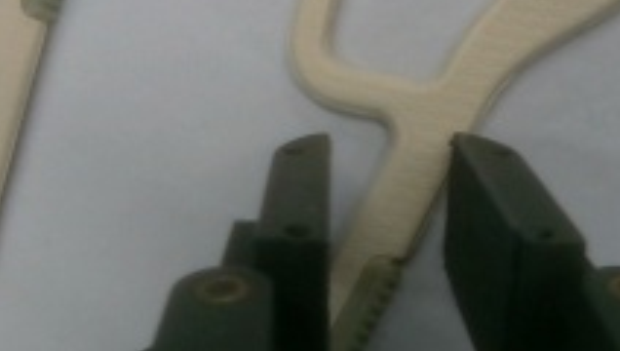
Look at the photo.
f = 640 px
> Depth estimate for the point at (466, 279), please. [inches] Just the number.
3.3
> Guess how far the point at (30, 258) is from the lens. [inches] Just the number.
4.9
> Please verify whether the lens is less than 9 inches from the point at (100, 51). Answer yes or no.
yes
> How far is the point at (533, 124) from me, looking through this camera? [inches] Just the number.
4.3
